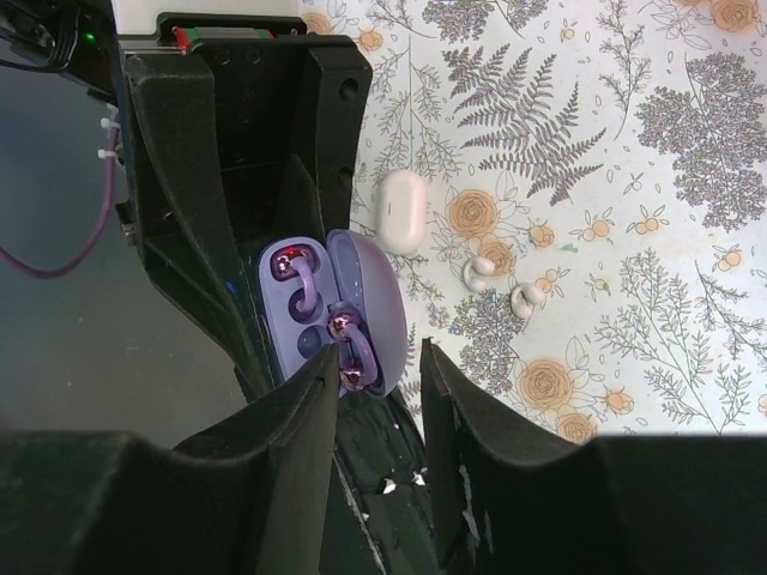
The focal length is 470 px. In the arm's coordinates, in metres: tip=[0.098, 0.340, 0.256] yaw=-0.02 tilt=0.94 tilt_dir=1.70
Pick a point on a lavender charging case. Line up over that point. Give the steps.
Lavender charging case: at (355, 276)
Where the gripper would land: (387, 350)
Offset right in the picture ≈ -0.010 m
Offset up in the picture ≈ 0.025 m
Picture right, in the arm's axes = (cos(yaw), sin(yaw)) = (cos(-0.02), sin(-0.02)) = (1.000, -0.020)
Picture up, in the arm's axes = (-sin(yaw), cos(yaw)) = (0.020, 1.000)
Move = offset right × picture right + offset up × picture up = -0.010 × (1.000, -0.020) + 0.025 × (0.020, 1.000) = (-0.009, 0.025) m
New position = tip + move = (0.098, 0.340) + (-0.009, 0.025) = (0.089, 0.365) m
Length of the move = √((-0.009)² + 0.025²) = 0.027 m
Lined up to begin with (within 0.02 m)? 0.027 ≥ 0.02, so no
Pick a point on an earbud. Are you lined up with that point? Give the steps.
Earbud: at (483, 266)
Where the gripper would land: (387, 350)
Offset right in the picture ≈ 0.030 m
Offset up in the picture ≈ 0.051 m
Picture right, in the arm's axes = (cos(yaw), sin(yaw)) = (cos(-0.02), sin(-0.02)) = (1.000, -0.020)
Picture up, in the arm's axes = (-sin(yaw), cos(yaw)) = (0.020, 1.000)
Move = offset right × picture right + offset up × picture up = 0.030 × (1.000, -0.020) + 0.051 × (0.020, 1.000) = (0.031, 0.050) m
New position = tip + move = (0.098, 0.340) + (0.031, 0.050) = (0.129, 0.390) m
Length of the move = √(0.031² + 0.050²) = 0.059 m
Lined up (within 0.02 m)? 0.059 ≥ 0.02, so no
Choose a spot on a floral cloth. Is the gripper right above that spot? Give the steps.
Floral cloth: at (587, 137)
Where the gripper would land: (387, 350)
Offset right in the picture ≈ 0.112 m
Offset up in the picture ≈ 0.151 m
Picture right, in the arm's axes = (cos(yaw), sin(yaw)) = (cos(-0.02), sin(-0.02)) = (1.000, -0.020)
Picture up, in the arm's axes = (-sin(yaw), cos(yaw)) = (0.020, 1.000)
Move = offset right × picture right + offset up × picture up = 0.112 × (1.000, -0.020) + 0.151 × (0.020, 1.000) = (0.115, 0.149) m
New position = tip + move = (0.098, 0.340) + (0.115, 0.149) = (0.213, 0.489) m
Length of the move = √(0.115² + 0.149²) = 0.188 m
Lined up (within 0.02 m)? 0.188 ≥ 0.02, so no
